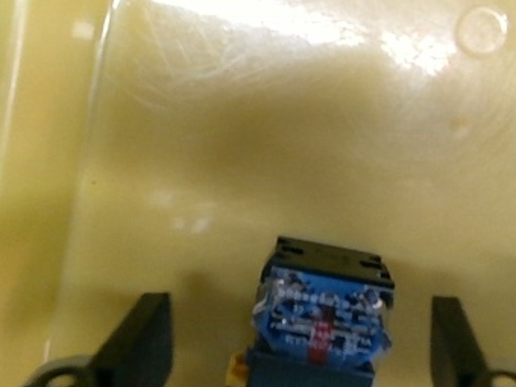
In a straight line, how far is the button @ 314,327 from the fingertips in centimetres? Return JSON.
Answer:
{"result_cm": 1.1}
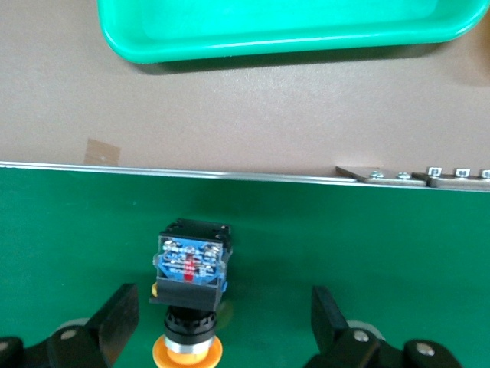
In a straight line, how far is the dark-green belt @ 367,245 from the fingertips in centimetres? Return JSON.
Answer:
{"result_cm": 8.3}
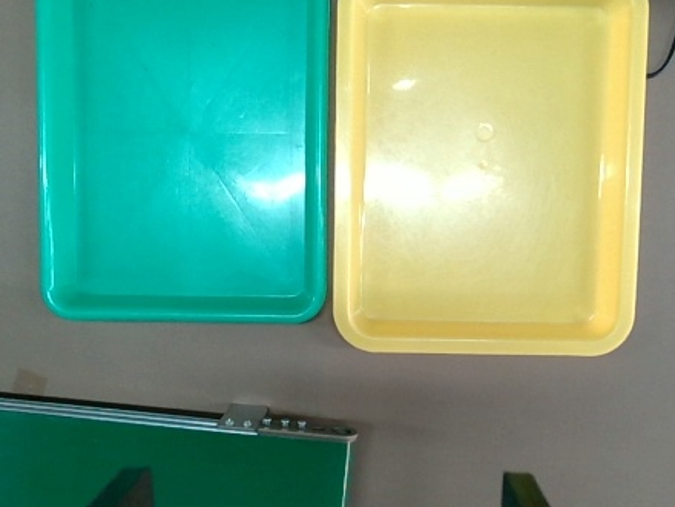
In a straight line, how far is the long dark-green conveyor belt @ 46,475 from the fingertips in centimetres? Return JSON.
Answer:
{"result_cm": 42.8}
